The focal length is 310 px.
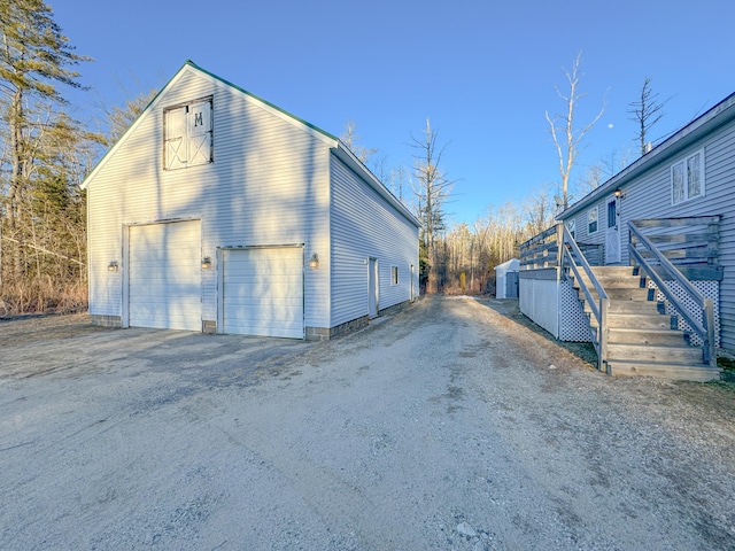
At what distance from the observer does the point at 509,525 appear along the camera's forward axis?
1757 mm

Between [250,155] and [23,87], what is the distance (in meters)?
13.8

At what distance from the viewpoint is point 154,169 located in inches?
345

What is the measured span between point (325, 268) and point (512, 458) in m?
5.45

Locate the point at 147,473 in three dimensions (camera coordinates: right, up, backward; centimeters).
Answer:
(-163, -147, -228)

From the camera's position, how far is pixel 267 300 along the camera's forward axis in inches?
304

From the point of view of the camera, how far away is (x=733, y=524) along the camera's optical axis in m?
1.74

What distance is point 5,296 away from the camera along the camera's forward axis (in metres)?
11.6

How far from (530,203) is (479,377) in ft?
96.0

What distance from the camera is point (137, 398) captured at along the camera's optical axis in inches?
148

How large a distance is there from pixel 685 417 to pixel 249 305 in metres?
7.88

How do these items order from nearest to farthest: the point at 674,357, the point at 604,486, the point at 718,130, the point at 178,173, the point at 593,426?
the point at 604,486 → the point at 593,426 → the point at 674,357 → the point at 718,130 → the point at 178,173

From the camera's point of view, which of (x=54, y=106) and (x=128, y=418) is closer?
(x=128, y=418)

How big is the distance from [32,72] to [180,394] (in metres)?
18.4

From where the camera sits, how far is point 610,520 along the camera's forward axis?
1784mm

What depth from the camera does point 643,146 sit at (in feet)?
57.7

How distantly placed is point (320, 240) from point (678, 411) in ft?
20.7

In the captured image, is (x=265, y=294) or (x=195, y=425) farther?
(x=265, y=294)

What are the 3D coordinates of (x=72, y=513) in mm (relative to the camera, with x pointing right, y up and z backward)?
(-1806, -1461, -1877)

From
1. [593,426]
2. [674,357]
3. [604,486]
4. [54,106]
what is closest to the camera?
[604,486]

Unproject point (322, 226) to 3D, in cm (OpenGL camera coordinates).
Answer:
(-107, 115, -720)

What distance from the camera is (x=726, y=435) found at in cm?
272
